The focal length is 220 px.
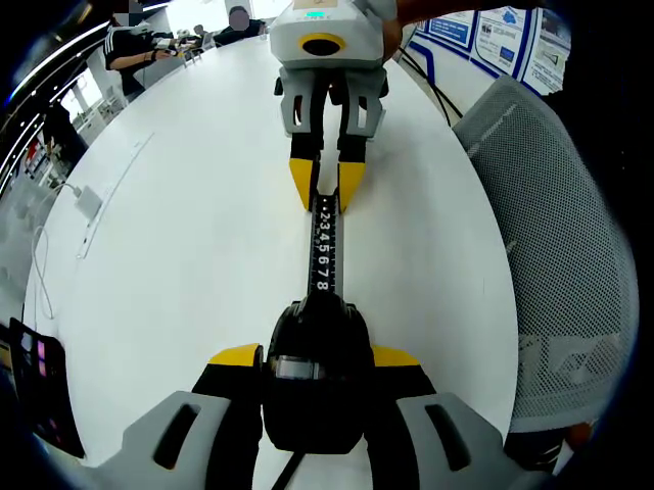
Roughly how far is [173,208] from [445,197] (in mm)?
320

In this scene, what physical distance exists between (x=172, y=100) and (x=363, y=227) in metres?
0.68

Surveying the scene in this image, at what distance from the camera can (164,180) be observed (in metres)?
0.24

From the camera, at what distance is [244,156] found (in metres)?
0.24

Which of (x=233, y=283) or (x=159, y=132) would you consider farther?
(x=159, y=132)

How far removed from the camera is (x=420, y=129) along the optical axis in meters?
0.27

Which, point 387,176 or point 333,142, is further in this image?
point 333,142

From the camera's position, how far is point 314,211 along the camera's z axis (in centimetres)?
19.6

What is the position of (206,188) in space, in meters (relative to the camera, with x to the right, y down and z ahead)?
(-0.136, -0.073, 0.225)

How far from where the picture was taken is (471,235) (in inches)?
7.55

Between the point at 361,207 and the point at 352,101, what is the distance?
10.2 centimetres

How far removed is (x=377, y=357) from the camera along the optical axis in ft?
0.29

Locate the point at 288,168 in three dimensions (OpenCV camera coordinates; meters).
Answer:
(-0.037, -0.091, 0.231)

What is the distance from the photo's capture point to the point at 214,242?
19.3cm

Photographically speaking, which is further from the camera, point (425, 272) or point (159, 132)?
point (159, 132)

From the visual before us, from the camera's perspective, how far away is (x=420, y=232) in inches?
7.66

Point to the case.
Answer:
(314, 393)

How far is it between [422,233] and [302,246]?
4.53 inches
